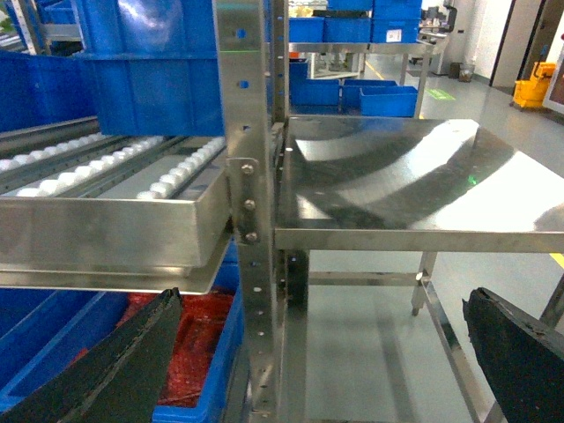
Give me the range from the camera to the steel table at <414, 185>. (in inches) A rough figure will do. 26 inches
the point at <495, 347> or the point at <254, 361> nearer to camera the point at <495, 347>
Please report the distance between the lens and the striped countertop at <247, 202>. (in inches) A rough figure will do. I can't answer that: there isn't a striped countertop in the photo.
